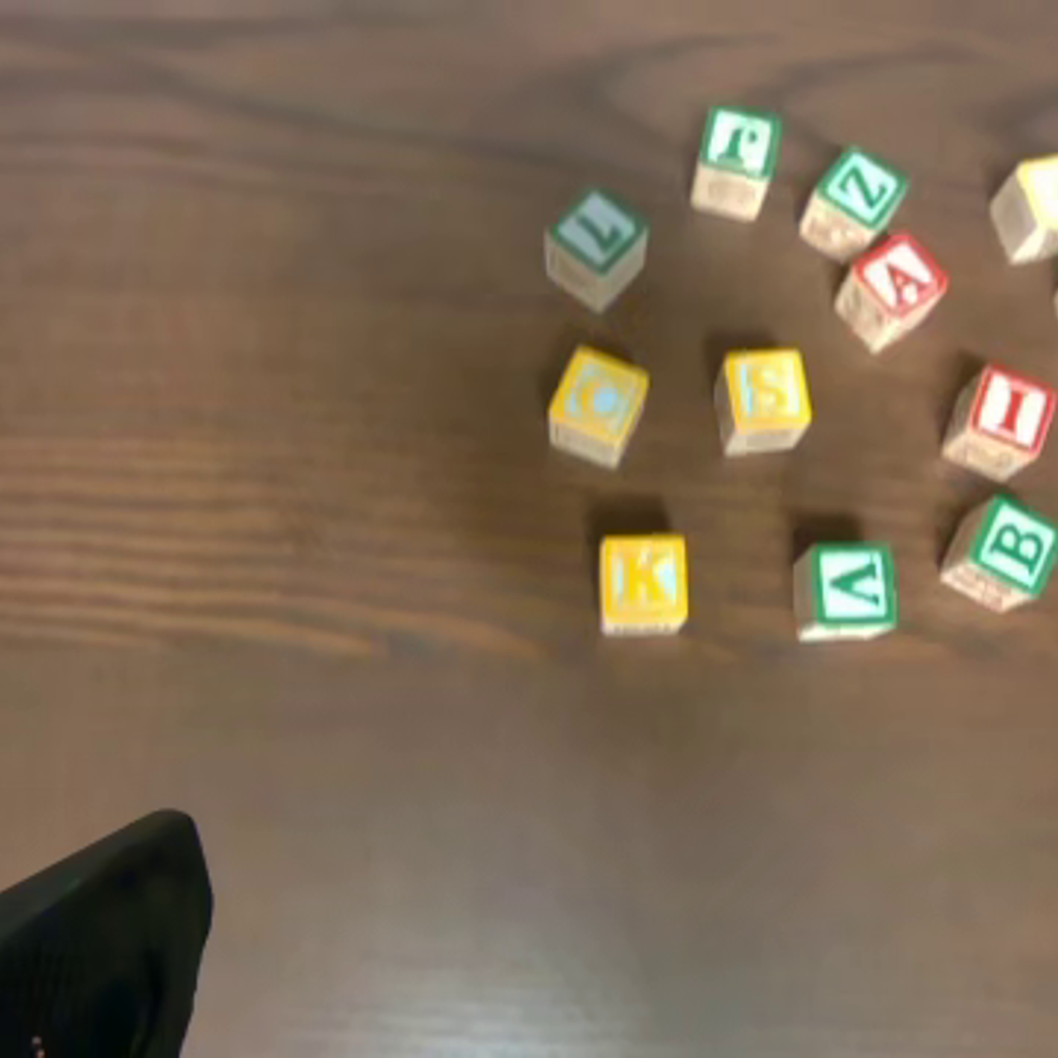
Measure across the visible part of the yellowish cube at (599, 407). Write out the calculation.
Real span ≈ 3.2 cm
Opposite edges: (556, 391), (635, 422)
Span in pixels = √((635 − 556)² + (422 − 391)²) = 85 px
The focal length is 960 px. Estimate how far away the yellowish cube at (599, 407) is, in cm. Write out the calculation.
Distance = focal length × real span ÷ span in pixels = 960 × 3.2 ÷ 85 = 36.1 cm
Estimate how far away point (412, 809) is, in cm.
34.3
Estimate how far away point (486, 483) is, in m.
0.376
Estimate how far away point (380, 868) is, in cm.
33.7
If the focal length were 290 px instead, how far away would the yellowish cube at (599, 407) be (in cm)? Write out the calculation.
Distance = focal length × real span ÷ span in pixels = 290 × 3.2 ÷ 85 = 10.9 cm
